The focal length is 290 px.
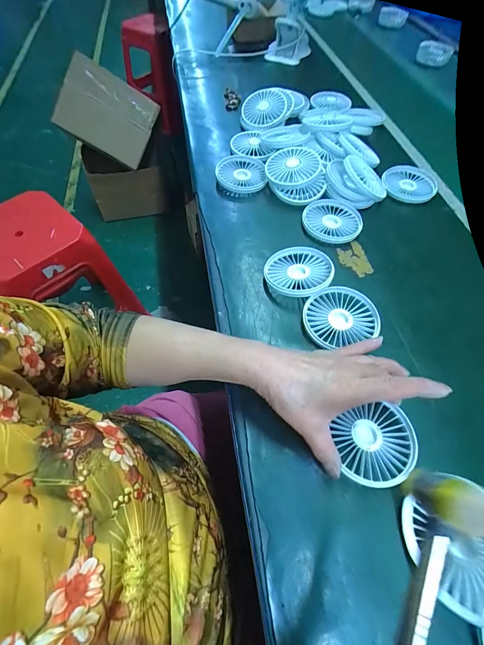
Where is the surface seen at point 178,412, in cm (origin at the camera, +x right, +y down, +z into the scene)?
(-10.9, 15.4, 50.3)

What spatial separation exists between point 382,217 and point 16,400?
52.2 cm

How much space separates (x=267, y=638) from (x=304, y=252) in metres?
0.397

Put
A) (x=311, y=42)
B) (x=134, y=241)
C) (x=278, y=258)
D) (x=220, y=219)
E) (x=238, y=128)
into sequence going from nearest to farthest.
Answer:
(x=278, y=258), (x=220, y=219), (x=238, y=128), (x=311, y=42), (x=134, y=241)

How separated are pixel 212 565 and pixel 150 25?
8.041ft

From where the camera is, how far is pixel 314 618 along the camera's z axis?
232mm

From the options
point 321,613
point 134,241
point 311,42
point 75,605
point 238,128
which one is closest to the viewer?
point 75,605

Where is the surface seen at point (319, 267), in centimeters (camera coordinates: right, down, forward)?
(10.4, -7.4, 39.1)

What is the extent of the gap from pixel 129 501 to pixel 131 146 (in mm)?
1138

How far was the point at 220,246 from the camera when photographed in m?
0.433

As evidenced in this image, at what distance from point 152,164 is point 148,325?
1.250 metres

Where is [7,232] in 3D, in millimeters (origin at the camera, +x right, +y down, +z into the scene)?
(-597, -228, 745)

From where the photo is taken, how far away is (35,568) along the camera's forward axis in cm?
13.8

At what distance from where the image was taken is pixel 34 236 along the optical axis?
2.416 feet

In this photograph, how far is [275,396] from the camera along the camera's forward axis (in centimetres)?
25.2

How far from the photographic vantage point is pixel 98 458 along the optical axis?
19.1 cm

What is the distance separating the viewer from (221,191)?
0.507 m

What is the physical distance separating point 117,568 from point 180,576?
10.7 centimetres

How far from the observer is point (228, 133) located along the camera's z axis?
56.3cm

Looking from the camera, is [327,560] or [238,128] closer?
[327,560]

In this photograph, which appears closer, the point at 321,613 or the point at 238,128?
the point at 321,613

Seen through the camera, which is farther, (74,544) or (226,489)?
(226,489)

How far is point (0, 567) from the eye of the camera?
127mm
